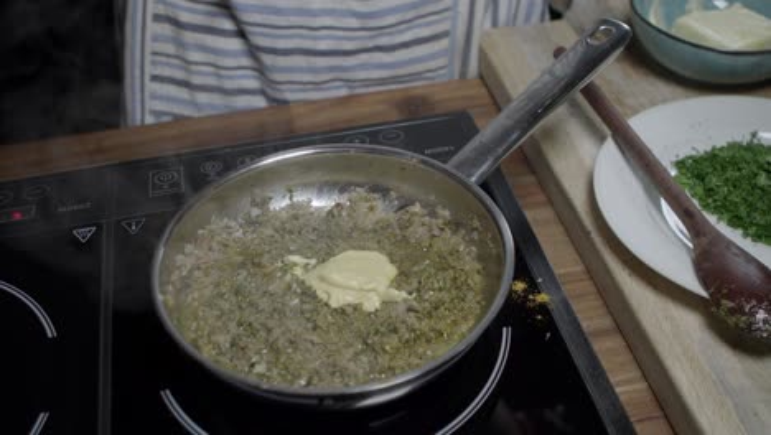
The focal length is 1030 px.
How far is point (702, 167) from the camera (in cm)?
85.7
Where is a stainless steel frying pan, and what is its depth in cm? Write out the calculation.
Pixel: (401, 182)
Edge pixels: (170, 333), (628, 40)
Span in pixels = √((628 − 170)² + (333 − 40)²) = 544 px
Actual span ≈ 43.6 cm
Depth = focal length × actual span ÷ span in pixels = 1030 × 43.6 ÷ 544 = 82.6 cm
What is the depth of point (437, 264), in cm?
80.3
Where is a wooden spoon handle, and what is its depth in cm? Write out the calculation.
Pixel: (648, 163)
Edge pixels: (557, 50), (709, 238)
Span in pixels = √((709 − 557)² + (238 − 50)²) = 242 px
Actual span ≈ 19.3 cm
Depth = focal length × actual span ÷ span in pixels = 1030 × 19.3 ÷ 242 = 82.1 cm
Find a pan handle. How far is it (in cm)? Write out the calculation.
Pixel: (541, 99)
Edge pixels: (460, 173), (623, 23)
Span in pixels = √((623 − 460)² + (173 − 23)²) = 222 px
Actual span ≈ 17.6 cm
Depth = focal length × actual span ÷ span in pixels = 1030 × 17.6 ÷ 222 = 81.7 cm
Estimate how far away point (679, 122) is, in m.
0.901
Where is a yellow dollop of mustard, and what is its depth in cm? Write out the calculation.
Pixel: (355, 279)
Edge pixels: (295, 272), (409, 295)
Span in pixels = √((409 − 295)² + (295 − 272)²) = 116 px
Actual span ≈ 8.7 cm
Depth = focal length × actual span ÷ span in pixels = 1030 × 8.7 ÷ 116 = 77.2 cm
